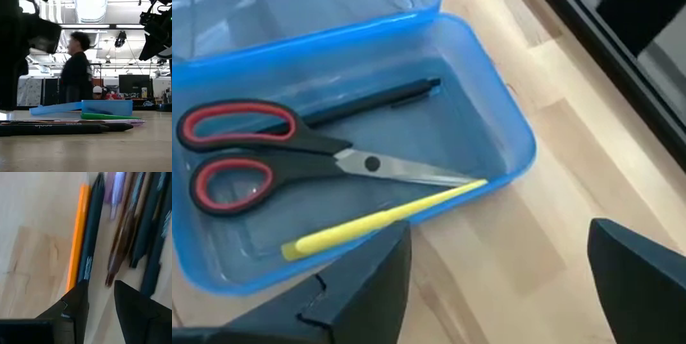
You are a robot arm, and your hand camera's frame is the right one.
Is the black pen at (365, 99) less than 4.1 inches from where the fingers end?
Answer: No.
